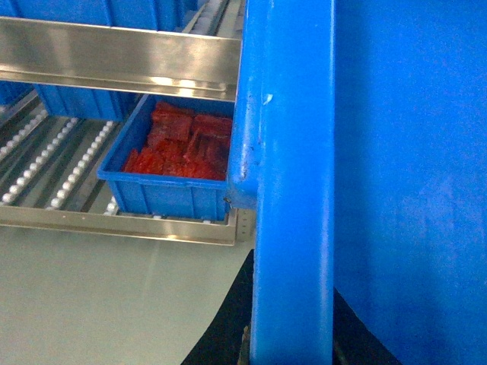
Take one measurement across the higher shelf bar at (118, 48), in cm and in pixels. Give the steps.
Real size ≈ 9.6 cm
Opposite edges: (115, 89), (120, 27)
Size in the image = √((120 - 115)² + (89 - 27)²) = 62 px
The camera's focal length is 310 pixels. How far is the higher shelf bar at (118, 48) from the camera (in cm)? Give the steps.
Distance from the camera = focal length · real size / size in the image = 310 · 9.6 / 62 = 48.0 cm
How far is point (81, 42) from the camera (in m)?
0.434
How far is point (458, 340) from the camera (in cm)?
20.5
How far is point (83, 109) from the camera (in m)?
1.218
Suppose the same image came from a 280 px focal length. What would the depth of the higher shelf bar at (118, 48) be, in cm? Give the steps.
Distance from the camera = focal length · real size / size in the image = 280 · 9.6 / 62 = 43.4 cm
